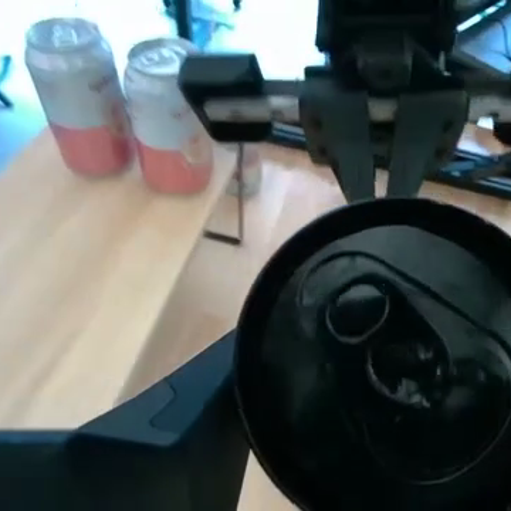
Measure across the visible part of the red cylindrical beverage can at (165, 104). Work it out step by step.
Real size: about 12.5 cm
Opposite edges: (153, 40), (183, 192)
Apparent size = sqrt((183 - 153)^2 + (192 - 40)^2) = 155 px
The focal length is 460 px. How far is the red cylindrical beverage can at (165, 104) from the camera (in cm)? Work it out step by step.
Distance = focal length * real size / apparent size = 460 * 12.5 / 155 = 37.1 cm
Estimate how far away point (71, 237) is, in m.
0.384
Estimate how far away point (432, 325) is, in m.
0.082
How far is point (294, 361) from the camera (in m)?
0.083
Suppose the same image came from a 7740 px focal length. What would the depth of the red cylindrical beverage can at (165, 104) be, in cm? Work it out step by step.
Distance = focal length * real size / apparent size = 7740 * 12.5 / 155 = 624.2 cm
